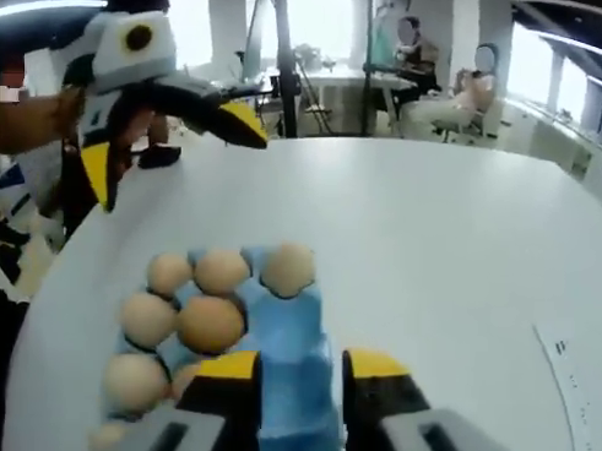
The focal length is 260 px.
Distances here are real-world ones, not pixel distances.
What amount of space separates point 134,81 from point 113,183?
110 mm

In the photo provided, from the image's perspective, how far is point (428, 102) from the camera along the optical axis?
1.66m

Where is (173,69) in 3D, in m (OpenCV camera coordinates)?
(-0.116, -0.143, 0.182)

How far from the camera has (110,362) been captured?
0.10 metres

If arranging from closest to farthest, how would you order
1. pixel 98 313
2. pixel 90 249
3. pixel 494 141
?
pixel 98 313, pixel 90 249, pixel 494 141

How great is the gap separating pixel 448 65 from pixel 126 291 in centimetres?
447.1

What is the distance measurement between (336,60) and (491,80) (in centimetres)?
209.6

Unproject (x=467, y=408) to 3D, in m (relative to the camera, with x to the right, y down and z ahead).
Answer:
(0.118, 0.129, 0.118)

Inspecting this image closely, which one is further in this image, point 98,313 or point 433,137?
point 433,137

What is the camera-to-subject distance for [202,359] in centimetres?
13.2

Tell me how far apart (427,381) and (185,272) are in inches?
7.76

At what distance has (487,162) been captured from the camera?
445mm

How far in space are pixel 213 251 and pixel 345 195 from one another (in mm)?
199

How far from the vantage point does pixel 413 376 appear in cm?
14.7

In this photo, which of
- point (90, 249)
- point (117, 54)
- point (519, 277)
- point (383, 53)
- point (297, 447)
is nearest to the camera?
point (297, 447)

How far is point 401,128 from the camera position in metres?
1.89

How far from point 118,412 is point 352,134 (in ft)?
7.81

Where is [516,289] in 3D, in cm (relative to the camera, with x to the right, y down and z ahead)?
(22.6, 6.6, 19.3)

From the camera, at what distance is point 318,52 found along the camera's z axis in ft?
7.84

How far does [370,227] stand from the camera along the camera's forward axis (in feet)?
0.91

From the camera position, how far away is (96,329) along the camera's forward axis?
6.59 inches

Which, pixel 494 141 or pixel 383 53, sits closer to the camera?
pixel 383 53

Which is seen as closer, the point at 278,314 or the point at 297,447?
the point at 297,447
